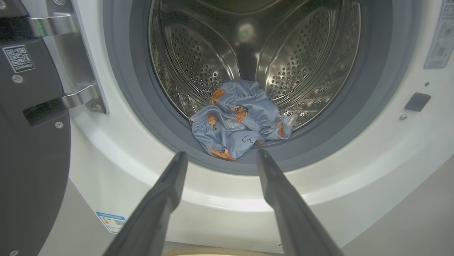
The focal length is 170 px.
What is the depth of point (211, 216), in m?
0.34
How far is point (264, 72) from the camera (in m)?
0.54
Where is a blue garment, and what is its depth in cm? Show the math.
Location: (237, 122)
Opposite edges: (211, 96), (262, 144)
Apparent span = √((262 − 211)² + (144 − 96)²) = 70 px
True span ≈ 14.3 cm
Depth = focal length × true span / apparent span = 170 × 14.3 / 70 = 34.7 cm
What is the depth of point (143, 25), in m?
0.21
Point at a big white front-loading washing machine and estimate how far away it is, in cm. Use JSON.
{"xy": [338, 58], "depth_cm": 46.7}
